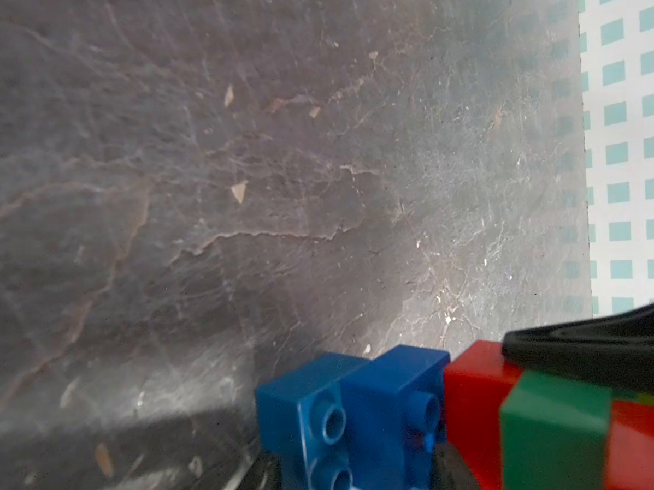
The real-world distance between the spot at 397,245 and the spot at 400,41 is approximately 3.5 inches.
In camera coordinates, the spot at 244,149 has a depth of 4.2 inches.
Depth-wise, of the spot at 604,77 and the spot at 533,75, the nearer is the spot at 533,75.
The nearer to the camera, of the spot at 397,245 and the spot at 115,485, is the spot at 115,485.
